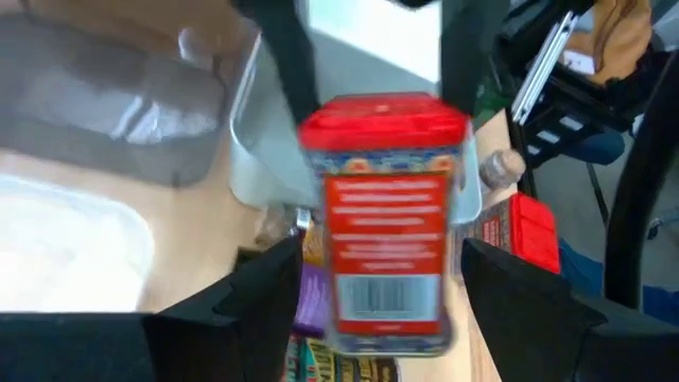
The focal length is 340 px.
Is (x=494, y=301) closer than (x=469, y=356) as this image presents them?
Yes

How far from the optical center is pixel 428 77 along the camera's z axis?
0.31 meters

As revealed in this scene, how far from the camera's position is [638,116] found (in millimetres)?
588

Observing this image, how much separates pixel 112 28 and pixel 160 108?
0.285 feet

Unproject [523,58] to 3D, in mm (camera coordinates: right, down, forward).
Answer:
(279, -209, 525)

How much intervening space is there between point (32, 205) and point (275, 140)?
0.17 meters

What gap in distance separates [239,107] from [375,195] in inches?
5.73

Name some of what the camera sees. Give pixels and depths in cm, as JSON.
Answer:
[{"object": "red-lidded tin", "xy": [384, 212], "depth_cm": 11.4}]

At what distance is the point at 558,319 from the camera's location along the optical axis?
6.3cm

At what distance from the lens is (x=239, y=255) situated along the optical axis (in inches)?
8.45

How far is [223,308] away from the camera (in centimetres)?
6.3

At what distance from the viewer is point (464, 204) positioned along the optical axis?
27.2cm

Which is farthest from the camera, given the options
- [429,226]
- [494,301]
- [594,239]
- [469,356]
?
[594,239]

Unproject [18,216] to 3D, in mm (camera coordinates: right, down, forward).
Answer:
(-199, 14, 209)

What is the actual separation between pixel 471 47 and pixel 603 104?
0.65 m

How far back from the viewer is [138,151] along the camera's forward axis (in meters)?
0.26

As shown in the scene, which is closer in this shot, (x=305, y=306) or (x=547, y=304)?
(x=547, y=304)

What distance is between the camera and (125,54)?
285 mm
